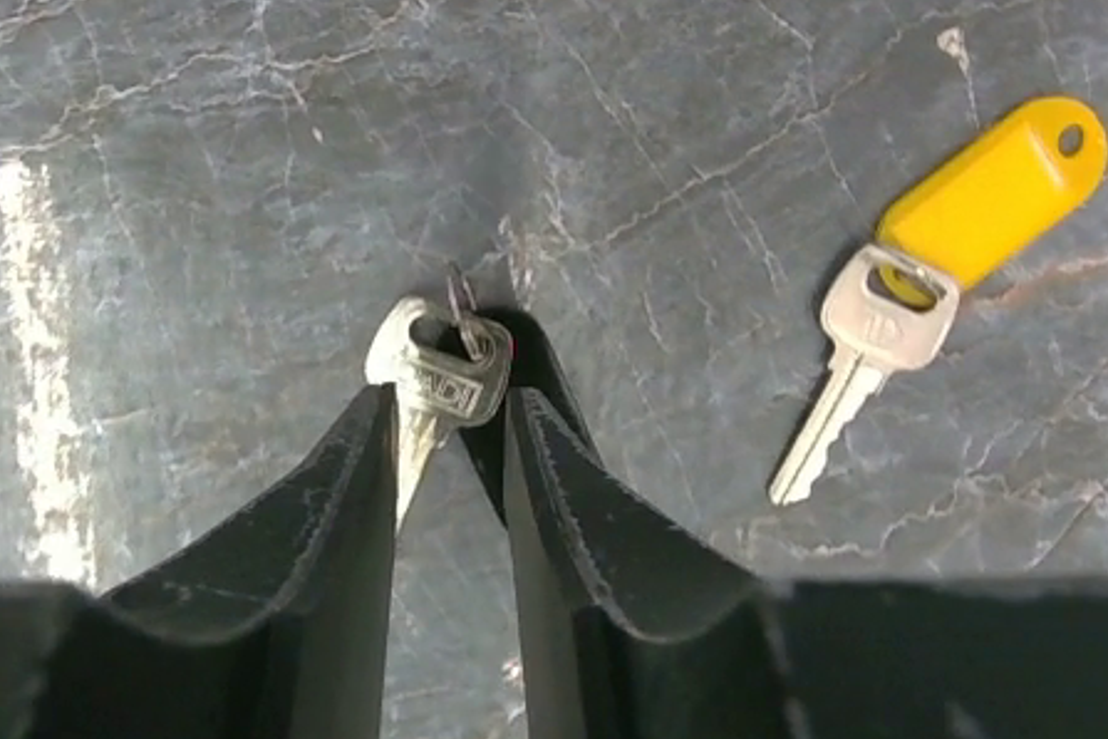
the yellow key depth	0.177 meters.
the yellow key length	0.042 meters.
the yellow key grip opening	0.021 meters.
